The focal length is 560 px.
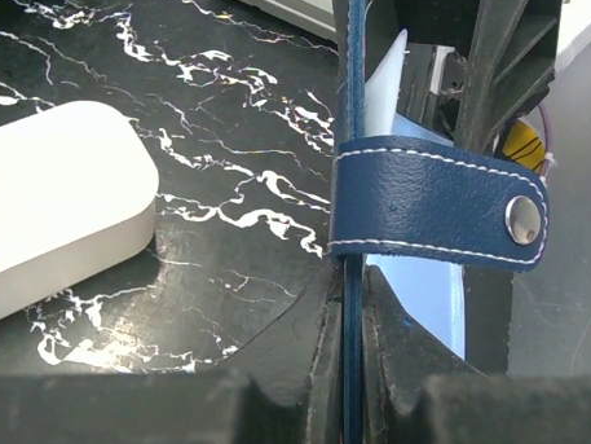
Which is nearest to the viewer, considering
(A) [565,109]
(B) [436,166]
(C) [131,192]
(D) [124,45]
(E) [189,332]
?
(B) [436,166]

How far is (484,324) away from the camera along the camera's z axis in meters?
0.50

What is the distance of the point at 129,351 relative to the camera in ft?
1.43

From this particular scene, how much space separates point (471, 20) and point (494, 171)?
0.15 meters

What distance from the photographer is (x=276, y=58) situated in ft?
1.93

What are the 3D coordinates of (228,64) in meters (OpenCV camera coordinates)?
(-0.067, -0.160, 0.573)

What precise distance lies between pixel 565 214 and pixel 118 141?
0.45 metres

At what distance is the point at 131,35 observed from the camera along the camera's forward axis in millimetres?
563

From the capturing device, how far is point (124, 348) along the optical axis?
1.427 feet

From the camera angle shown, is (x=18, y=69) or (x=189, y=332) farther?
(x=18, y=69)

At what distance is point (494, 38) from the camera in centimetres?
18.7

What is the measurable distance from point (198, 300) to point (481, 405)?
1.448 ft

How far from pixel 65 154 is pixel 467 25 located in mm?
336

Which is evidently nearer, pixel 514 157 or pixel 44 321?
pixel 44 321

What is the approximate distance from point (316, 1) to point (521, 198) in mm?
527

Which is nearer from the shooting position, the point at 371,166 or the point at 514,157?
the point at 371,166

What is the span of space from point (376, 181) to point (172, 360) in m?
0.37

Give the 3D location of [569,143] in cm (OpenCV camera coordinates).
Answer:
(32.3, -9.3, 62.4)

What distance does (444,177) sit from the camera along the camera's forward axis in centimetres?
10.0

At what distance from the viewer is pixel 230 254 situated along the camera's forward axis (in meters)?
0.48

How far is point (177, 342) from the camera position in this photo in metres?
0.44

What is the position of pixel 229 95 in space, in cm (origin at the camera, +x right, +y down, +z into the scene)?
(-6.3, -12.4, 55.6)

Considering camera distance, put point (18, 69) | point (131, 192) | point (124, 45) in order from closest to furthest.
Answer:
point (131, 192), point (18, 69), point (124, 45)
